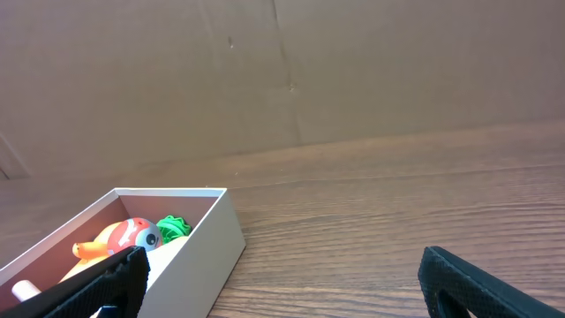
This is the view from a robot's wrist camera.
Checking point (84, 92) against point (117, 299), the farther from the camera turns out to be point (84, 92).
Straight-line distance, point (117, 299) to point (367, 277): two hundred seventy-two millimetres.
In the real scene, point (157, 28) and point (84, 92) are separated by two hundred sixty millimetres, point to point.
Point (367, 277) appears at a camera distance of two hundred ninety-nine millimetres.
